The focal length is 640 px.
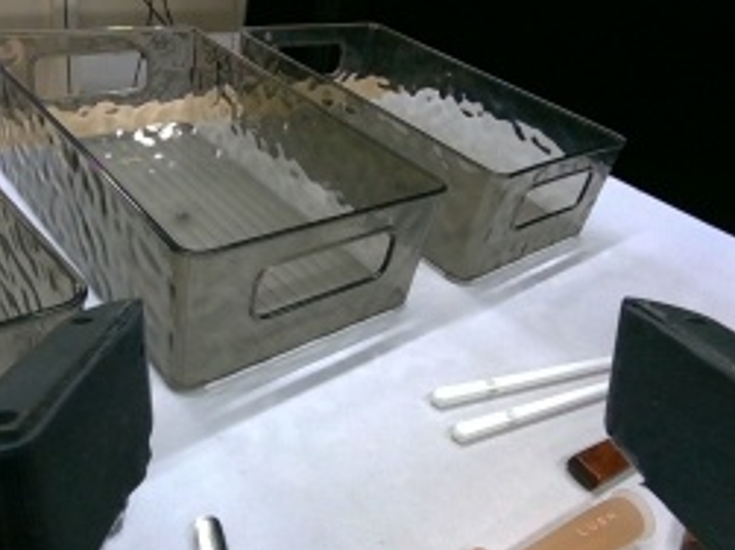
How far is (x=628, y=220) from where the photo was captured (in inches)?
20.89

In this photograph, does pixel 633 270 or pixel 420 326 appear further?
pixel 633 270

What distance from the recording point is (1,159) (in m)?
0.38

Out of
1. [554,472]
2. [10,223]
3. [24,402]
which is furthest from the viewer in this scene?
[554,472]

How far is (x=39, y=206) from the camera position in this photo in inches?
13.79

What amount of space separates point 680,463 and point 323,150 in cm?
33.1

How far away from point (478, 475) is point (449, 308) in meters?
0.12

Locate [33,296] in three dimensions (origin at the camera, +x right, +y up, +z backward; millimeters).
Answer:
(-130, -8, -239)

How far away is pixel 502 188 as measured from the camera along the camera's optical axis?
36.0cm

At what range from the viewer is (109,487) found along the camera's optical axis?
3.27 inches

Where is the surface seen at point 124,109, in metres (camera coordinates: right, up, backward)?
(-0.180, 0.123, -0.463)

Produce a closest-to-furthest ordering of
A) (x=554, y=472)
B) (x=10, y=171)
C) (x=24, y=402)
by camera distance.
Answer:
(x=24, y=402) → (x=554, y=472) → (x=10, y=171)

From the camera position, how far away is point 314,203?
1.346ft

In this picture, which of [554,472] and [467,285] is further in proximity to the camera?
[467,285]

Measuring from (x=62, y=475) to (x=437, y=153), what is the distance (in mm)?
330

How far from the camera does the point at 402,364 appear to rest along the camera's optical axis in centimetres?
32.5

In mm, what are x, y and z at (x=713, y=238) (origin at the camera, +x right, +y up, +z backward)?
(283, 30, -538)

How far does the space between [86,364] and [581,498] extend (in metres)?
0.25

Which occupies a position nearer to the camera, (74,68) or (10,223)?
(10,223)

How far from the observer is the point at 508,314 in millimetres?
383

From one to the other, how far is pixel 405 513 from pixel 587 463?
3.44 inches

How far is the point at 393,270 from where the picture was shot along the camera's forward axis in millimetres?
336

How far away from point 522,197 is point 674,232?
0.22 metres
